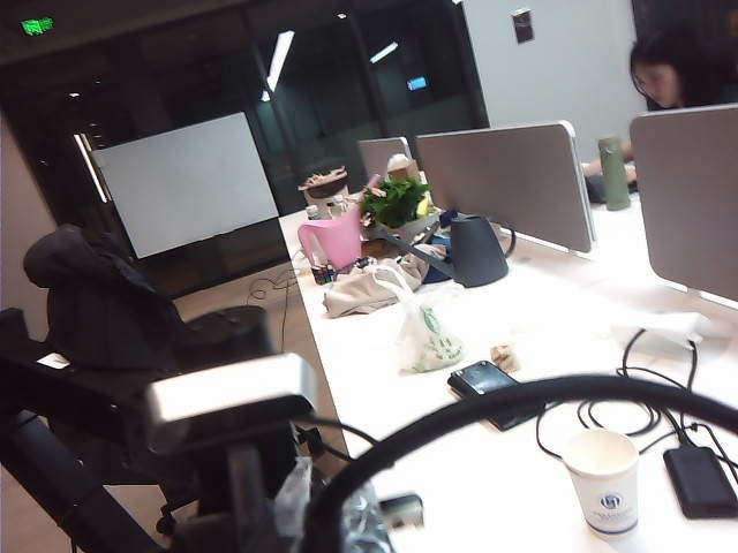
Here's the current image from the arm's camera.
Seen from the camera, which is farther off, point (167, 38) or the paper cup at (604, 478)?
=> point (167, 38)
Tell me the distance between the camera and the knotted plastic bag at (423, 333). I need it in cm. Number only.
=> 100.7
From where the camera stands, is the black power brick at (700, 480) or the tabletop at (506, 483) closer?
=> black power brick
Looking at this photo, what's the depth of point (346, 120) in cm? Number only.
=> 478.1
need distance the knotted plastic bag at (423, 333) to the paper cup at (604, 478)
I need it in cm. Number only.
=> 51.7
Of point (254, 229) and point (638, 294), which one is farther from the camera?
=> point (254, 229)
